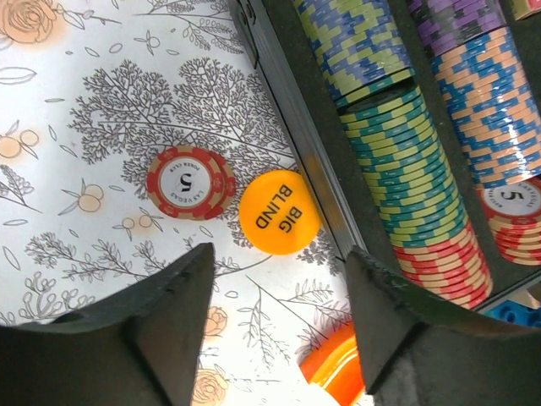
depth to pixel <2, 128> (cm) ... 18.9
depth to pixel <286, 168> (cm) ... 21.2
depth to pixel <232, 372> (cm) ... 21.0
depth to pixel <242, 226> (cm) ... 20.6
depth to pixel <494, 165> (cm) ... 16.3
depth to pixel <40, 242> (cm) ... 19.3
